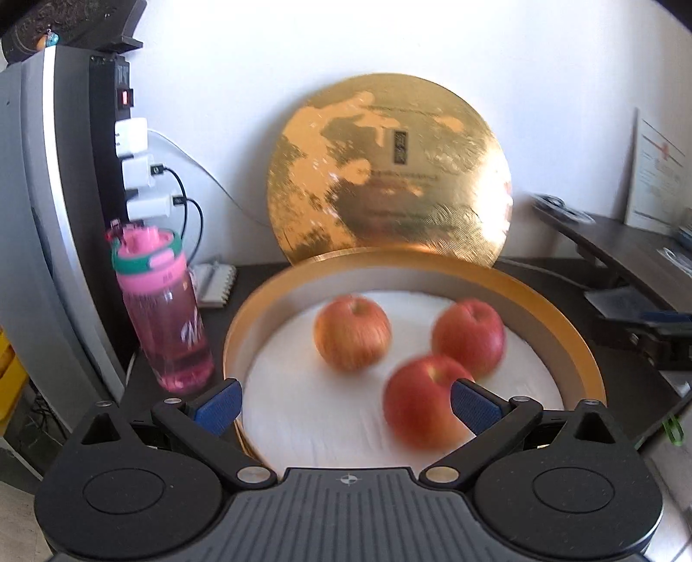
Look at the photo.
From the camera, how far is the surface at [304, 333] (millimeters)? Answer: 373mm
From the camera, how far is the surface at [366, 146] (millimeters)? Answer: 399mm
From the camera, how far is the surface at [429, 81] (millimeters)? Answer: 371mm
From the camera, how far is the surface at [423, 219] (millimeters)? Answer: 437mm
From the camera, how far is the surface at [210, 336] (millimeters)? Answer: 383mm
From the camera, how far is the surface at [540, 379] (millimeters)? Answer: 324mm
